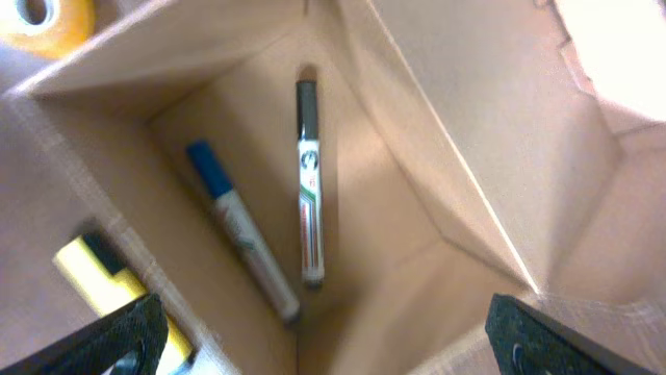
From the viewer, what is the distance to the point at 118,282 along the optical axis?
0.728 feet

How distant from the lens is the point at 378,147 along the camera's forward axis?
0.238m

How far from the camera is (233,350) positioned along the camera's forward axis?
5.90 inches

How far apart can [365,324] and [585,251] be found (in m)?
0.124

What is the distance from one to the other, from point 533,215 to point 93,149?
200mm

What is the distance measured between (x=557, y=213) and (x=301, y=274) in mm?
160

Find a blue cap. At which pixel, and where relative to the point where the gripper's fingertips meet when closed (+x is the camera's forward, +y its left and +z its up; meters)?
(210, 169), offset (0.123, 0.077, 0.046)

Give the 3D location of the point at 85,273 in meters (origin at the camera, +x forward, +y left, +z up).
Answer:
(0.217, 0.158, -0.057)

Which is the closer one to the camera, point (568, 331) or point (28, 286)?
point (568, 331)

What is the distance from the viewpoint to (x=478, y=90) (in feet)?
0.502

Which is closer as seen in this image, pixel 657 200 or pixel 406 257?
pixel 657 200

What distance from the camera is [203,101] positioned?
0.224m

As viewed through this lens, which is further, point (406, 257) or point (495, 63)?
point (406, 257)

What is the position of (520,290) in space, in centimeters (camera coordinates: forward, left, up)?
(15.6, -8.9, -4.8)

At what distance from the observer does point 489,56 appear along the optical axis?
0.161 meters

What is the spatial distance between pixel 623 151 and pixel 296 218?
0.210m

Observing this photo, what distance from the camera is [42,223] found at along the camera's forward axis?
22.7 centimetres

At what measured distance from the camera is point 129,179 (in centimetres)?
15.8
